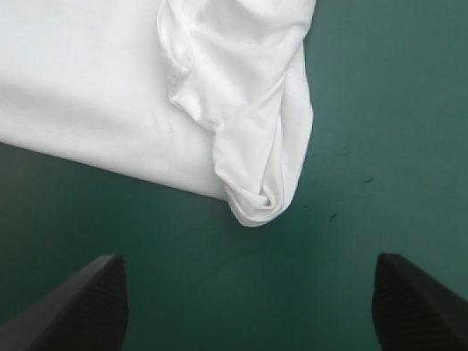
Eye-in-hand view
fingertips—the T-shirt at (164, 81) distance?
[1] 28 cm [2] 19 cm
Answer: [2]
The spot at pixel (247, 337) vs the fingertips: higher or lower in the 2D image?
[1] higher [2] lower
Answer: [2]
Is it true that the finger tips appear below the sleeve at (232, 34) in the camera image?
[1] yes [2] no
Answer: [1]
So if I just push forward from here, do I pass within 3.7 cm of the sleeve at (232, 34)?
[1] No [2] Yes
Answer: [1]
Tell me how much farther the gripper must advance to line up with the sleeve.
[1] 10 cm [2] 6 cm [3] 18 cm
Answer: [3]
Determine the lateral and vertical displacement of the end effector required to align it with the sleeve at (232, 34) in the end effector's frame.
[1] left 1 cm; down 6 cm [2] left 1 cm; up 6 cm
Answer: [2]
